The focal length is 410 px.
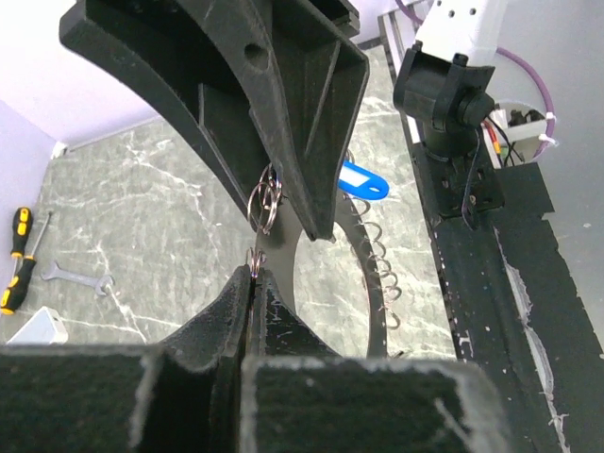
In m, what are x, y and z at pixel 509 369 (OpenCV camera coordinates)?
(0.195, 0.135, 0.395)

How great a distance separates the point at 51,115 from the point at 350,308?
72.7cm

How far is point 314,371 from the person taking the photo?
0.109 feet

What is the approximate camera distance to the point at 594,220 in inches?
16.98

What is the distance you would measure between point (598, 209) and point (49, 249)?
2.619 feet

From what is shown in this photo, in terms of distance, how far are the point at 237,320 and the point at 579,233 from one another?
0.448 meters

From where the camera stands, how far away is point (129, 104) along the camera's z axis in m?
0.785

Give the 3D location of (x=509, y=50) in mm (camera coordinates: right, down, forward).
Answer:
(275, -235, 561)

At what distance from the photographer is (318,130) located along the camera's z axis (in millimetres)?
174

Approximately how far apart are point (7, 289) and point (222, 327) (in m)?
0.738

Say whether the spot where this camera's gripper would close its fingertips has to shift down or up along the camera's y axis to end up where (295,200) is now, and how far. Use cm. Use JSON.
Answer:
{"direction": "up", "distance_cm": 2.9}

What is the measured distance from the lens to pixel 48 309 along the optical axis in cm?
60.4

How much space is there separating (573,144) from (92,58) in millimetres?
502

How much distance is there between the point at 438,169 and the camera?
0.503m

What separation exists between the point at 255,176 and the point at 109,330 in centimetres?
49.8

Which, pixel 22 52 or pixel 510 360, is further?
pixel 22 52

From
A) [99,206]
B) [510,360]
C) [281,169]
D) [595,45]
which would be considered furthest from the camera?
[99,206]

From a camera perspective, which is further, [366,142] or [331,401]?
[366,142]

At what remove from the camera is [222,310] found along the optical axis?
0.325 ft

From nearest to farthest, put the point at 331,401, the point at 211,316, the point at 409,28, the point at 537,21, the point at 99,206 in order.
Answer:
1. the point at 331,401
2. the point at 211,316
3. the point at 537,21
4. the point at 409,28
5. the point at 99,206

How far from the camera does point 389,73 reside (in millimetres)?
622

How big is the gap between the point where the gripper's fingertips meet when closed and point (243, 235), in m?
0.426

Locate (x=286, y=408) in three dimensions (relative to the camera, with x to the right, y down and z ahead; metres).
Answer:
(-0.001, 0.014, 0.031)

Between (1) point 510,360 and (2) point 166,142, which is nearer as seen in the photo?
(1) point 510,360

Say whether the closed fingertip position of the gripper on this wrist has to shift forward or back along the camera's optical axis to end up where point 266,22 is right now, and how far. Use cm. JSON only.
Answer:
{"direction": "back", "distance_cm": 1.8}

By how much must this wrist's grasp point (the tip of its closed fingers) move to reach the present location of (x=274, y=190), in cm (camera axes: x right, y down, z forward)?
(0.4, -3.4, 3.1)

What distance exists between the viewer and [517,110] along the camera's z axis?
1.692 ft
